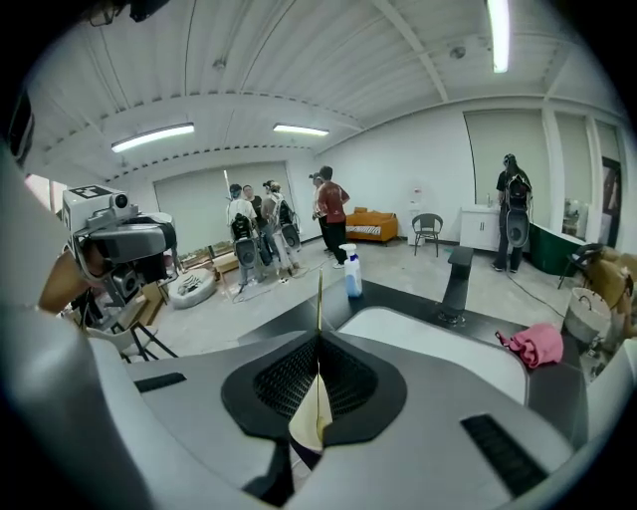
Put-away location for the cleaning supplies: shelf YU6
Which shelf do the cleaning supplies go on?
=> Shelf YU6
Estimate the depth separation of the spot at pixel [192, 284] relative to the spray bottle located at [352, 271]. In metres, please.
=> About 1.63m.
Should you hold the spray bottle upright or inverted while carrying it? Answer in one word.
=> Upright
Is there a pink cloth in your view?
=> Yes, there is.
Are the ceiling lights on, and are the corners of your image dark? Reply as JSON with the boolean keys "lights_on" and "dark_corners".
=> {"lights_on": true, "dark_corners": true}
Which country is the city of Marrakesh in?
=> Morocco
